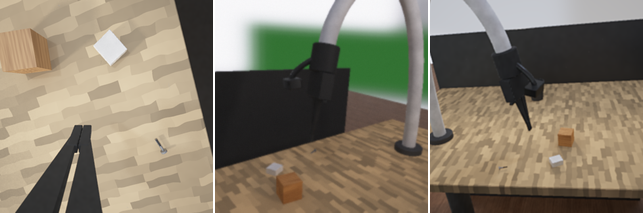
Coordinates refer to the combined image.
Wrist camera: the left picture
Tell me the distance between the bolt seen at (163,149) and the block seen at (110,47).
Answer: 16 cm
Which has the lower depth value, point (155,153) or the cube seen at (23,51)?
Answer: the cube seen at (23,51)
Quick one: depth of the bolt seen at (163,149)?
Answer: 22 cm
From where this photo was taken, how far away is point (17,56)?
Answer: 17 cm
If I'm looking through this camera, how far away is point (204,124)?
Answer: 22 cm
Distance from point (129,156) to the cube seen at (23,51)?
Answer: 20 cm
How far back from the lens is the block seen at (110,47)?
Answer: 19 cm
Work out how far point (129,156) is from the camera's viewpoint.
Answer: 23 cm
